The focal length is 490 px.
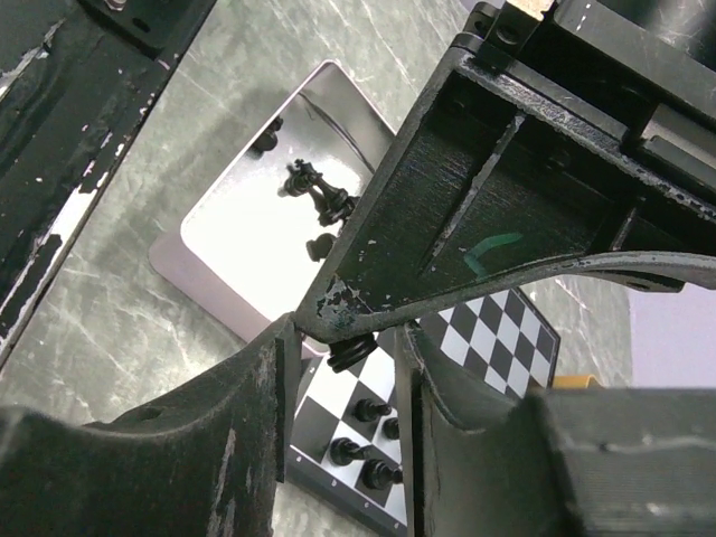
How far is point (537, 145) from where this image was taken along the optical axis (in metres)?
0.125

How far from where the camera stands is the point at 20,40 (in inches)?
10.19

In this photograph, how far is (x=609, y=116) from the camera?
11.7 centimetres

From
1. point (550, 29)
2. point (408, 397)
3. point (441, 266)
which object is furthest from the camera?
point (441, 266)

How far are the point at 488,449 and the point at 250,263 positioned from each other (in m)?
0.293

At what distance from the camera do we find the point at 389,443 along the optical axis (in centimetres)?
34.7

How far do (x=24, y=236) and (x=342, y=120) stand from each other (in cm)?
23.8

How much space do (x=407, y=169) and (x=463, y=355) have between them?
32.2cm

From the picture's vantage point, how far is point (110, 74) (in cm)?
29.1

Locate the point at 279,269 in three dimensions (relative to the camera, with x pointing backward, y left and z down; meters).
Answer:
(-0.337, 0.054, 0.000)

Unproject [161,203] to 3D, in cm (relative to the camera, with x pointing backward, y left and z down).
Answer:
(-29.5, 11.9, -4.0)

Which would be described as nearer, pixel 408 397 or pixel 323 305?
pixel 408 397

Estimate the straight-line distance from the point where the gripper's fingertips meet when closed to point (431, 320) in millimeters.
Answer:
265

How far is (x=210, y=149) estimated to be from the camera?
326mm

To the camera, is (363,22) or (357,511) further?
(363,22)

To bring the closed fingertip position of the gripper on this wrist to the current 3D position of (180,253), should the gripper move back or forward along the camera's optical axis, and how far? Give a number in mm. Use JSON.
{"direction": "forward", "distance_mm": 107}

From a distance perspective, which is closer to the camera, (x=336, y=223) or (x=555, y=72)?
(x=555, y=72)

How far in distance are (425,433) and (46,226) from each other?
257 mm

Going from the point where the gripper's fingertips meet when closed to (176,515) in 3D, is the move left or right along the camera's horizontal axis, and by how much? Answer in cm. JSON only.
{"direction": "left", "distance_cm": 1.8}

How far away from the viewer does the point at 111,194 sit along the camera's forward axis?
0.909 ft

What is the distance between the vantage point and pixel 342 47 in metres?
0.439

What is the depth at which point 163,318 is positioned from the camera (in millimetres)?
281

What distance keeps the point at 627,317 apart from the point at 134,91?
72.0cm

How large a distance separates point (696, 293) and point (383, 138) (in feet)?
1.887

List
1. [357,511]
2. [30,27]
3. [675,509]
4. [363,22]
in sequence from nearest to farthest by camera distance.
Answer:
[675,509] → [30,27] → [357,511] → [363,22]

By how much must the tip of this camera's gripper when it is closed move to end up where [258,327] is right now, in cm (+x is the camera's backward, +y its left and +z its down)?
(-13.1, 5.4, 1.6)

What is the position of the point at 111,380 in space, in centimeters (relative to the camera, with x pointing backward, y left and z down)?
(-25.6, 12.9, 5.9)
